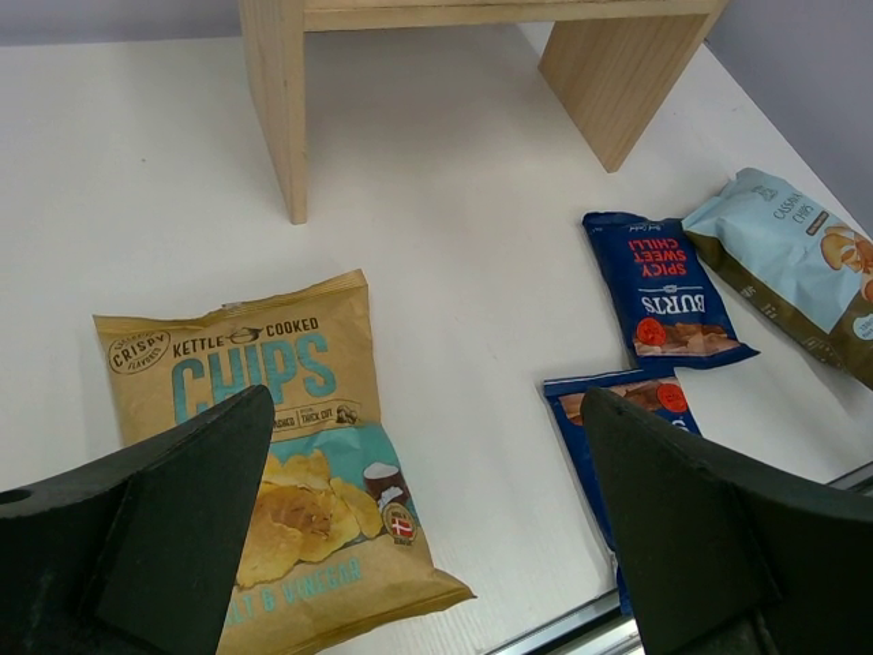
- How far must the arm move sideways so the gripper is aligned with the tan CHIPS bag at pixel (334,565)?
- Around 6 centimeters to the left.
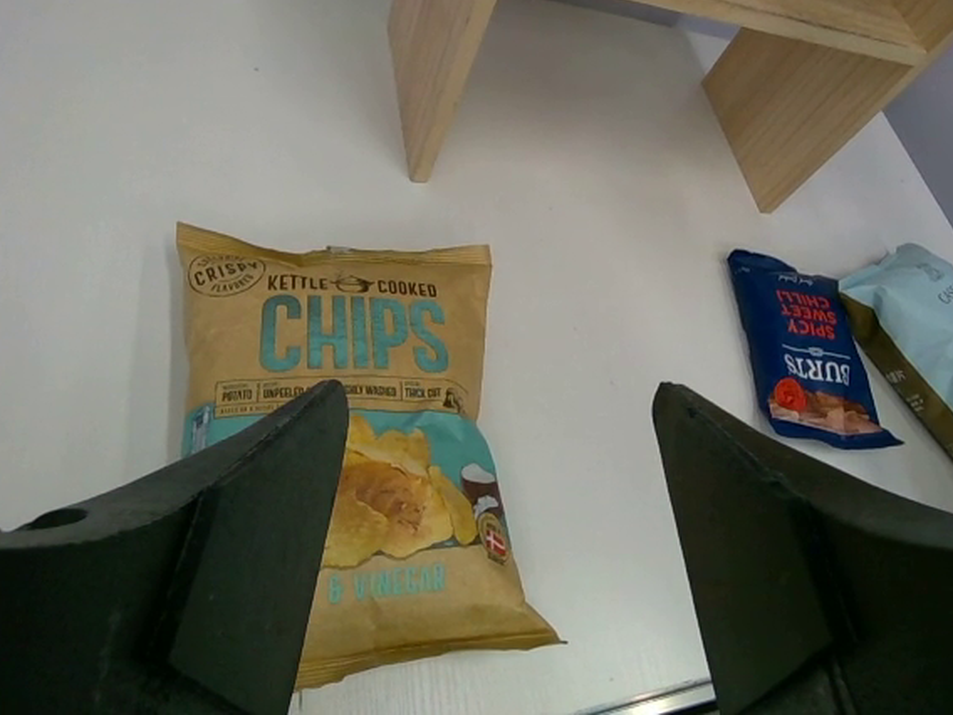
- How far must the arm move sideways so the gripper is aligned with the tan CHIPS bag at pixel (416,579)?
- Around 5 centimeters to the left.
